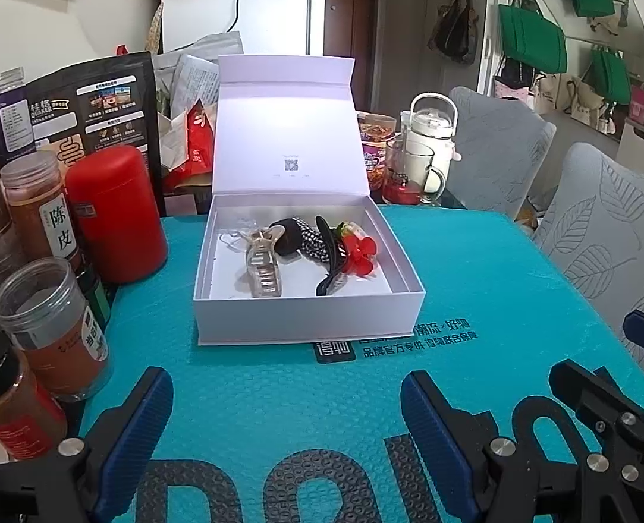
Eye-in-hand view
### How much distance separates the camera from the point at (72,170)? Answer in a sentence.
The estimated depth of the point at (72,170) from the camera is 33.0 centimetres.

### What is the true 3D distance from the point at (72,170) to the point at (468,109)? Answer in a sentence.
Measured in 3D, the distance from the point at (72,170) to the point at (468,109) is 103.6 centimetres.

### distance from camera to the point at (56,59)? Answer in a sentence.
The distance from the camera to the point at (56,59) is 43.5 centimetres.

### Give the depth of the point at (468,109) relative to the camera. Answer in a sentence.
The camera is separated from the point at (468,109) by 97.7 centimetres.

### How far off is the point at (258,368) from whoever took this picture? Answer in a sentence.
The point at (258,368) is at a depth of 32.2 centimetres.

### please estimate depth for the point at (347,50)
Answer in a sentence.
The distance from the camera to the point at (347,50) is 352.8 centimetres.

